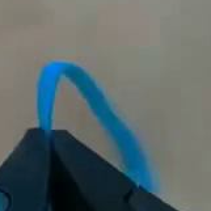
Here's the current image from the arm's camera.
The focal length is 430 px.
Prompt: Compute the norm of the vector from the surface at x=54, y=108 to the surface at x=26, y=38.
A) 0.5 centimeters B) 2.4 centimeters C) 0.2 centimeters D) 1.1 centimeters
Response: B

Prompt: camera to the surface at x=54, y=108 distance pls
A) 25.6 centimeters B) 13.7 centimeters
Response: B

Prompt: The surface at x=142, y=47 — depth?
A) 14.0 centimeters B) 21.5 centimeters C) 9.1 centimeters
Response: A

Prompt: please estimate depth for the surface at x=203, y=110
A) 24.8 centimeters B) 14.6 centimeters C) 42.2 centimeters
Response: B

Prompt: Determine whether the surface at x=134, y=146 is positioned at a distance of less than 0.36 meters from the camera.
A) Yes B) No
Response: A

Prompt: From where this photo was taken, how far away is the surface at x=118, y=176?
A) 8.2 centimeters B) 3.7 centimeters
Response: A

